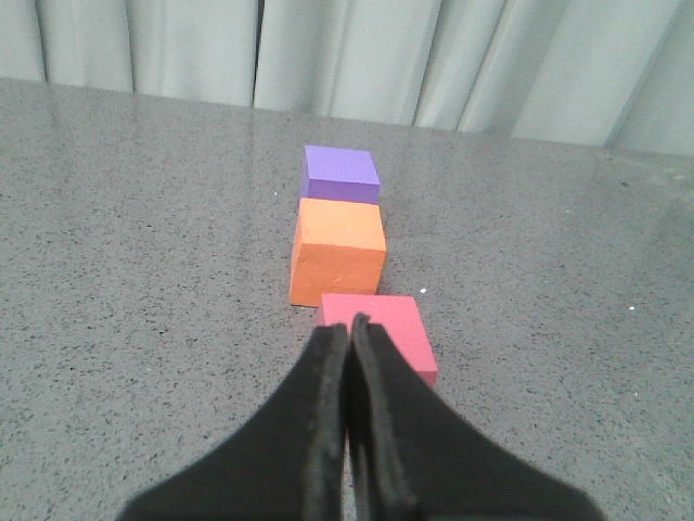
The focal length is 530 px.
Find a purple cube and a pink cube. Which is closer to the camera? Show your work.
Purple cube: pixel (338, 174), depth ≈ 45.0 cm
Pink cube: pixel (396, 312), depth ≈ 32.1 cm
Depths: 32.1 < 45.0
Answer: pink cube
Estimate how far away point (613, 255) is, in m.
0.53
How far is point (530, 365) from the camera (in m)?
0.39
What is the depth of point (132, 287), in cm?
38.9
